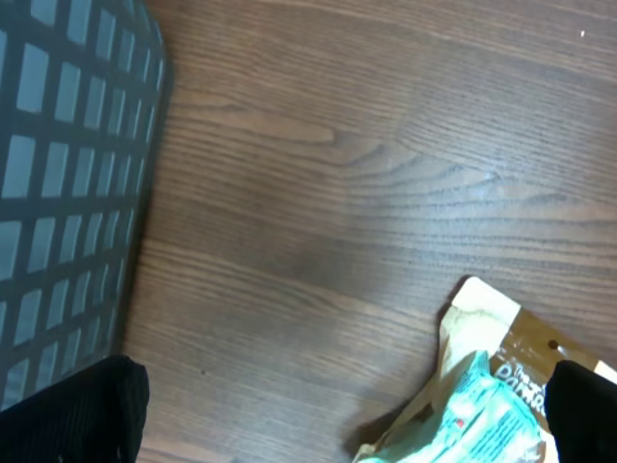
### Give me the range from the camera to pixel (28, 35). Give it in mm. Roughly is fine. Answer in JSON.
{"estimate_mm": 174}

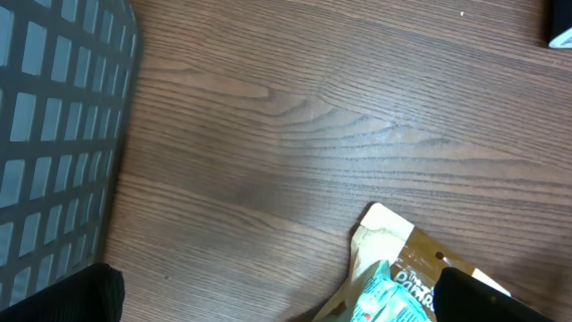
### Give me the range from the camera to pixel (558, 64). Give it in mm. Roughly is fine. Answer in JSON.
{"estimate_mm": 322}

